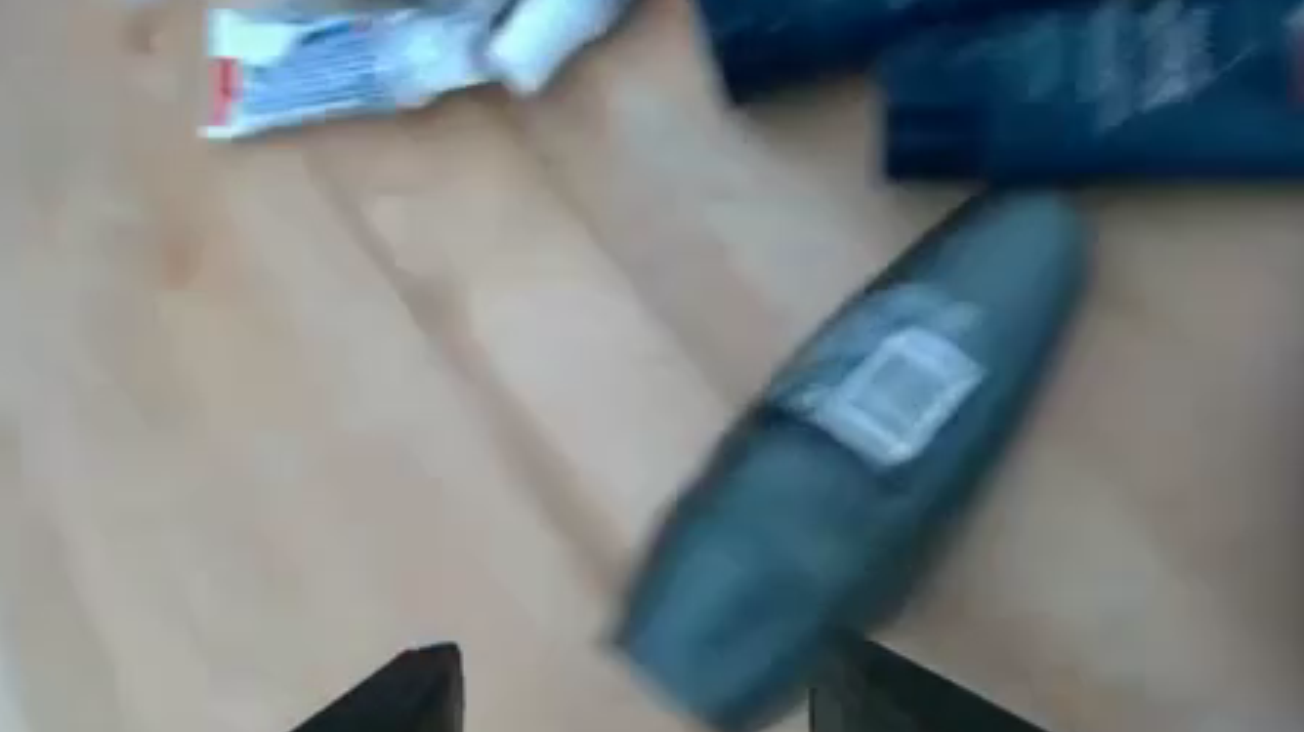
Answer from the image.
Prompt: in this photo, which way does the round white cap at [558, 19] have to slide to end up at the dark grey bottle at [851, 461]: right or left?
Response: right

Prompt: Is the dark grey bottle too wide for a 0.02m grip?
Response: yes

Prompt: With the dark grey bottle as the fixed target, is the round white cap at [558, 19] moved down or up in the image?
Response: down

